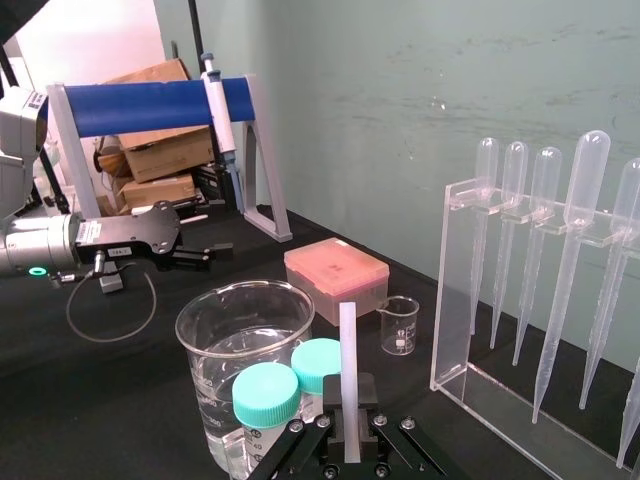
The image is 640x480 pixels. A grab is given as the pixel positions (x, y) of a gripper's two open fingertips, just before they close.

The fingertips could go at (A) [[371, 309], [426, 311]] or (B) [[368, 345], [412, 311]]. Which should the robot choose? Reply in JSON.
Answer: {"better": "B", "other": "slips"}

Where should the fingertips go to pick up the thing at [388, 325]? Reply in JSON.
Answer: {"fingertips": [[369, 328], [428, 331]]}

